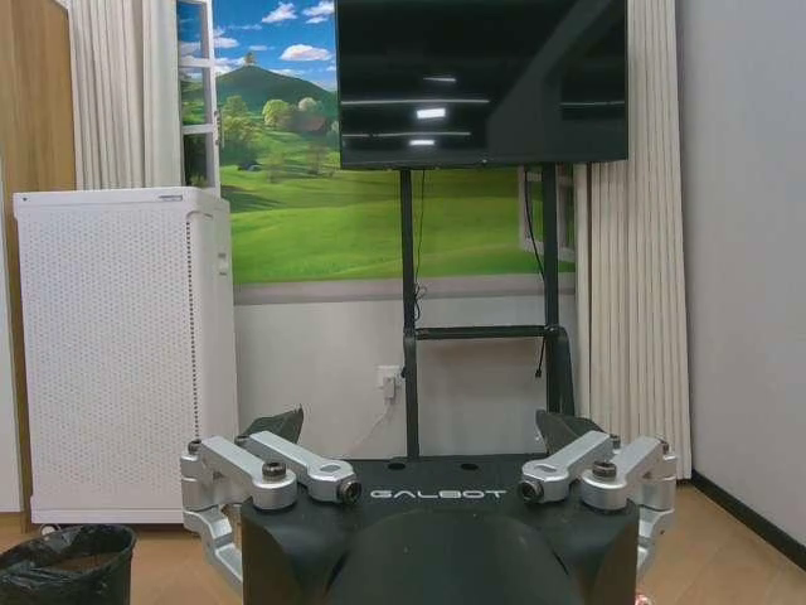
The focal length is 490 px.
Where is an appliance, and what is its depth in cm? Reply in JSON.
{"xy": [124, 267], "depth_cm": 144.1}
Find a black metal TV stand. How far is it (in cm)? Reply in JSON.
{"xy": [558, 352], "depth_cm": 166.9}
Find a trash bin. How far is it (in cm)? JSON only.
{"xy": [57, 567], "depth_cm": 99.5}
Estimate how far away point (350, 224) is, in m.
1.92
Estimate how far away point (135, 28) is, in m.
1.80
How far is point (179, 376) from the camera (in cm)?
145.0
